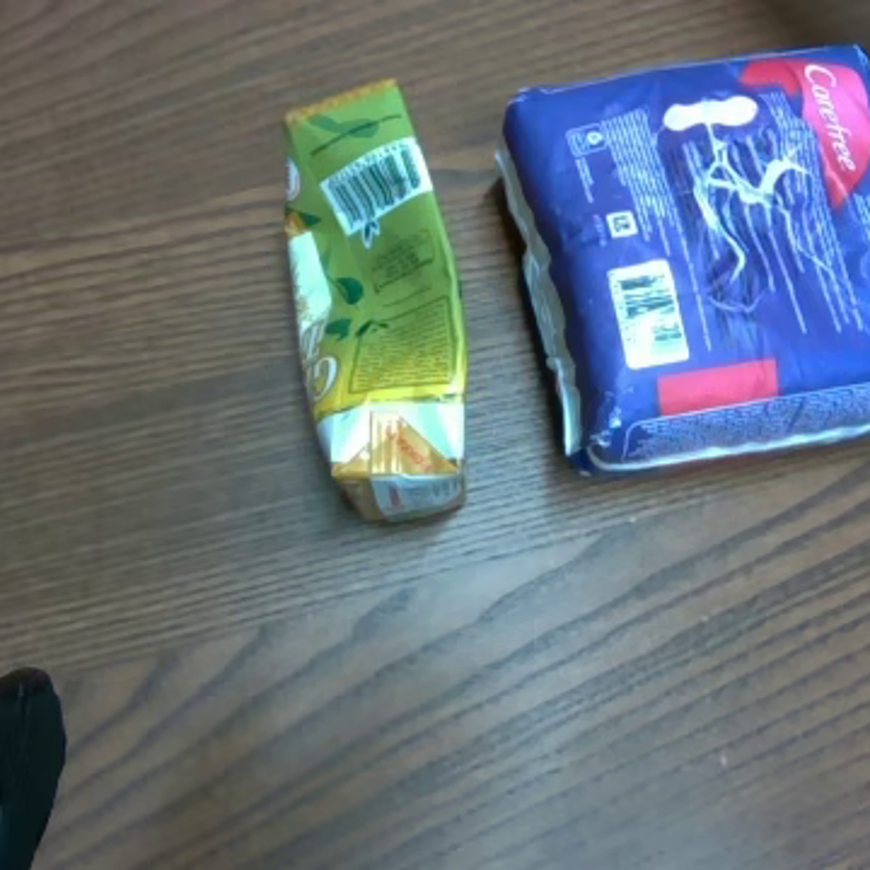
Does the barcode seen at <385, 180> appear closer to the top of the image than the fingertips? yes
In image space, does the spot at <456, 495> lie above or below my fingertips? above
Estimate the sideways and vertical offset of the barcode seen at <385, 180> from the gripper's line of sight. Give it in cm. 2.3 centimetres to the left and 3.6 centimetres up
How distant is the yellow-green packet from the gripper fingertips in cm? roughly 17.9 centimetres
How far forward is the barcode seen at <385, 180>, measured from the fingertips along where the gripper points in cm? roughly 18.3 centimetres
